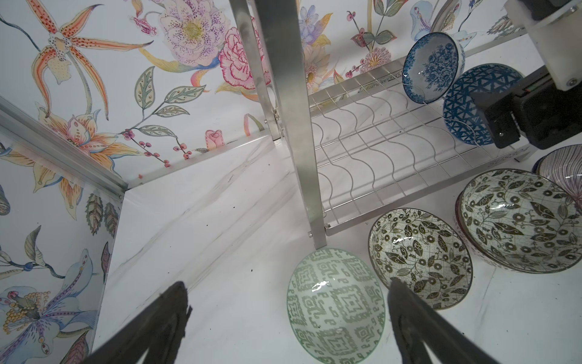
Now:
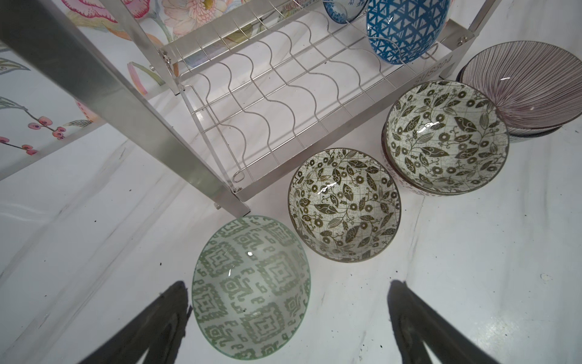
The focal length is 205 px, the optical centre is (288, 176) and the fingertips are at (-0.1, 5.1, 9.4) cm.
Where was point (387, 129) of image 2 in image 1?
[462, 201]
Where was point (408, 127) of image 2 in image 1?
[481, 202]
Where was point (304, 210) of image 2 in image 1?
[377, 254]
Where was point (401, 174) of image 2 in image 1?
[474, 243]
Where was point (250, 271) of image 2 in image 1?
[324, 295]
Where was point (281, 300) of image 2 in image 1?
[352, 327]
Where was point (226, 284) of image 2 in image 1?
[306, 301]
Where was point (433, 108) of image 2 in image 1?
[507, 190]
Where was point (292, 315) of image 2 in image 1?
[364, 341]
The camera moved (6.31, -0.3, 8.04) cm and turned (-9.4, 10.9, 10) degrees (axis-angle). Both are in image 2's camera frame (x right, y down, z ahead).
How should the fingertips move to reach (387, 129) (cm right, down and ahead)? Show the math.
Same point in image 1: (462, 201)
Lens distortion: small
Corrected for the turn = (462, 201) rotated by (9.4, -10.9, -10) degrees = (403, 143)
Parallax in x = 403 − 387 = 16 px
Pixels from centre = 403 − 288 = 115 px
Depth = (focal length × move right − pixels from centre × move ahead) / parallax = (205 × 6.31 − 115 × 8.04) / 16 = (1293.55 − 924.6) / 16 = 368.95 / 16 = 23.1 cm
Right of the camera ≈ 11.2 cm
Down from the camera ≈ -5.0 cm
From the fingertips = (right, down, depth) − fingertips = (11.2, -5.0, 23.1) − (-0.1, 5.1, 9.4) = (11.3, -10.1, 13.7) cm
Between the fingers? no
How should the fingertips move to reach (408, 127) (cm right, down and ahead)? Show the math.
Same point in image 1: (481, 202)
Lens distortion: small, but non-square pixels can throw off triangulation
Depth ≈ 26.1 cm
Right of the camera ≈ 15.4 cm
Down from the camera ≈ -5.8 cm
From the fingertips = (right, down, depth) − fingertips = (15.4, -5.8, 26.1) − (-0.1, 5.1, 9.4) = (15.5, -10.9, 16.7) cm
Between the fingers? no
